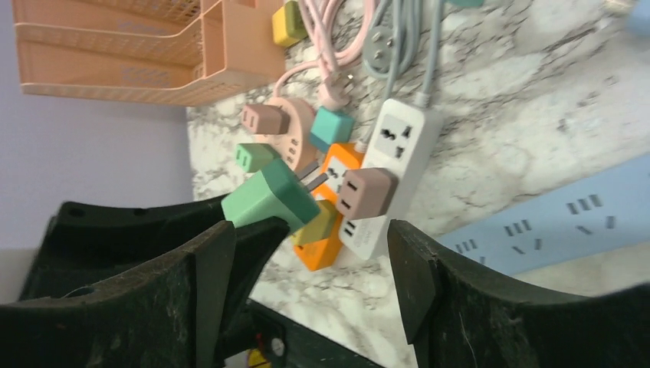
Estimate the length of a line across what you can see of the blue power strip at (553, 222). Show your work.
Actual size ≈ 4.3 cm
Edge pixels: (543, 196), (568, 260)
Apparent size = √((568 − 543)² + (260 − 196)²) = 69 px
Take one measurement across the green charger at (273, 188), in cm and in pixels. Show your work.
Actual size ≈ 3.4 cm
Edge pixels: (271, 216), (277, 158)
Apparent size = √((277 − 271)² + (216 − 158)²) = 58 px
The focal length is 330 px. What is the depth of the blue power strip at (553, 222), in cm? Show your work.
Depth = focal length × actual size ÷ apparent size = 330 × 4.3 ÷ 69 = 20.6 cm
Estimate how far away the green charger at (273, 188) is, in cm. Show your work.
Depth = focal length × actual size ÷ apparent size = 330 × 3.4 ÷ 58 = 19.3 cm
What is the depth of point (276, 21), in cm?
42.1
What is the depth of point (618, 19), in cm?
20.3
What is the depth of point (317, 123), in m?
0.379
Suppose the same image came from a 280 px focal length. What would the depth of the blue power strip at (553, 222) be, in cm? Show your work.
Depth = focal length × actual size ÷ apparent size = 280 × 4.3 ÷ 69 = 17.4 cm
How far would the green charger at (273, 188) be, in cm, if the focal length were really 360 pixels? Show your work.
Depth = focal length × actual size ÷ apparent size = 360 × 3.4 ÷ 58 = 21.1 cm
